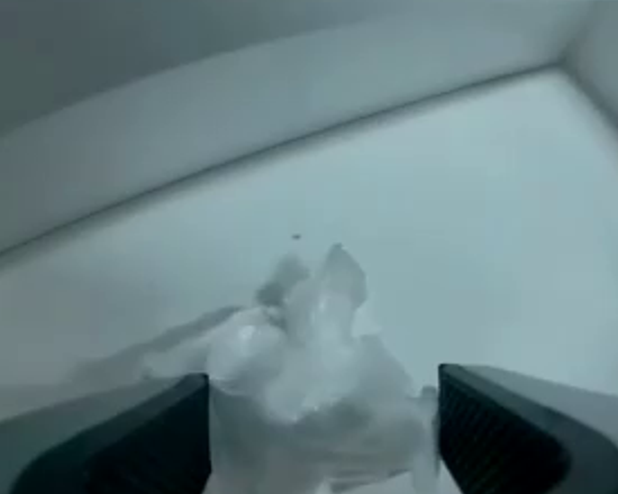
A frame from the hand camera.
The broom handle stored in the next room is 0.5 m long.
<question>What's the z-distance of the spot at pixel [124, 241] from the camera? (in centimetres) Leave out the unit.</question>
<answer>14.1</answer>
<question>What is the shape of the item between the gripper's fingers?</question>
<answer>Irregular and crumpled</answer>
<question>Please determine whether the spot at [553, 205] is closer to the camera than the spot at pixel [239, 284]. Yes or no?</question>
<answer>No</answer>
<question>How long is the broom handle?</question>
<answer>0.5 m</answer>
<question>What's the z-distance of the spot at pixel [14, 263] from the camera? (in centimetres) Leave out the unit.</question>
<answer>13.2</answer>
<question>Can you tell how far the spot at pixel [486, 290] is from the camera? (in centimetres) Leave out the unit.</question>
<answer>14.3</answer>
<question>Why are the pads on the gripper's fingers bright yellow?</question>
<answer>The pads on the gripper's fingers aren't bright yellow; they are black.</answer>
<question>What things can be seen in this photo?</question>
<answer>Two dark gripper fingers, a crumpled whitish translucent item that looks like plastic, a pale flat surface with a small dark speck, and pale raised sides around it.</answer>
